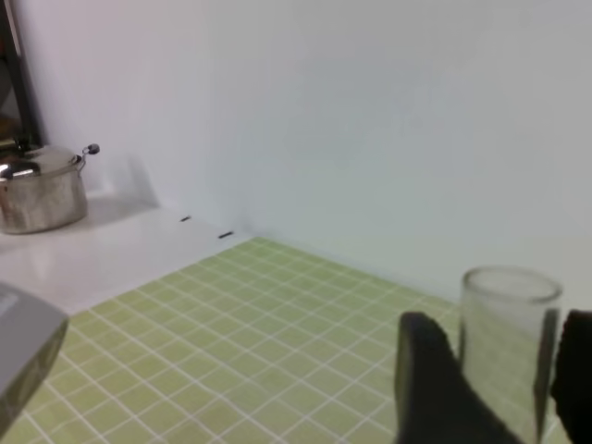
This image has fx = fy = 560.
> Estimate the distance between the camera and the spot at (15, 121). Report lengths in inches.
Approximately 65.4 in.
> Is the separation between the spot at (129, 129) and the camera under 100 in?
Yes.
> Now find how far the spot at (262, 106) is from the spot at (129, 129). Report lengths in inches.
Around 18.1 in, point to point.
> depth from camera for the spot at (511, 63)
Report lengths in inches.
Maybe 24.8 in.
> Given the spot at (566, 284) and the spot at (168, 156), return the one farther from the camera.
I'd go with the spot at (168, 156).
